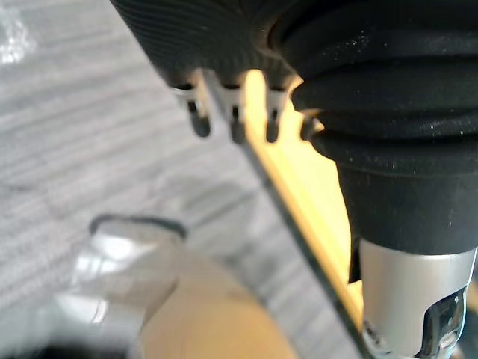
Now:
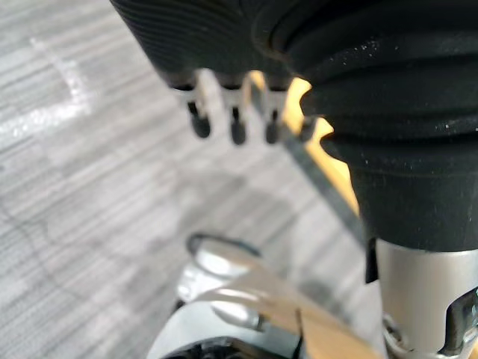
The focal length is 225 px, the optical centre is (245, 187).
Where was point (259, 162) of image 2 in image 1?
[191, 145]
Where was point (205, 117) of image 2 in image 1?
on the gripper
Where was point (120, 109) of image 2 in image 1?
[40, 63]
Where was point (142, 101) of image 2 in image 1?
[68, 59]
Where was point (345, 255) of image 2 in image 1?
[267, 252]
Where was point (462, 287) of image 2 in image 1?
moved
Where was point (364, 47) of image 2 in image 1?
on the gripper
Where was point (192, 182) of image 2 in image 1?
[108, 154]
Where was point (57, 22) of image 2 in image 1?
out of view
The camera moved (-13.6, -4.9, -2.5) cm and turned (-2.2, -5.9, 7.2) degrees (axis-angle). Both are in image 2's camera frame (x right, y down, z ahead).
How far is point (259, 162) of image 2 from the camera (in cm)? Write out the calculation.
Same point in image 1: (191, 145)
Lens distortion: small
Without the rotation = (191, 145) rotated by (2.2, 5.9, -7.2) degrees = (209, 143)
Parallax in x = 209 − 259 = -50 px
Pixels from centre = 209 − 245 = -36 px
Depth = (focal length × move right − pixels from centre × move ahead) ÷ parallax = (225 × (-13.6) − (-36) × (-2.5)) ÷ (-50) = (-3060 − 90) ÷ (-50) = -3150 ÷ (-50) = 63.0 cm
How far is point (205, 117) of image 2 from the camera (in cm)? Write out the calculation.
Same point in image 1: it moves with the camera, so can't triangulate
Depth by eye ≈ 15.9 cm
